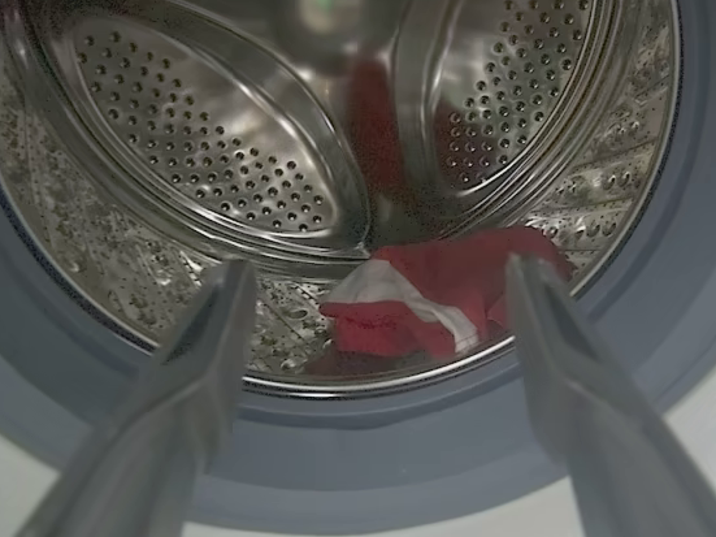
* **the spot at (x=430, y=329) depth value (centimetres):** 46
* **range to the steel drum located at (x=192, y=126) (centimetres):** 62
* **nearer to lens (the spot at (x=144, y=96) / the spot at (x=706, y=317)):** spot at (x=706, y=317)
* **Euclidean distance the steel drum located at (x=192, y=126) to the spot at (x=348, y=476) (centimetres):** 42
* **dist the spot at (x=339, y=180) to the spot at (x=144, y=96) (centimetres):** 20
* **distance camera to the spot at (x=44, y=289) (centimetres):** 32
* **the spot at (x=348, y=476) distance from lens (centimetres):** 31
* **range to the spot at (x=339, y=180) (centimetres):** 64
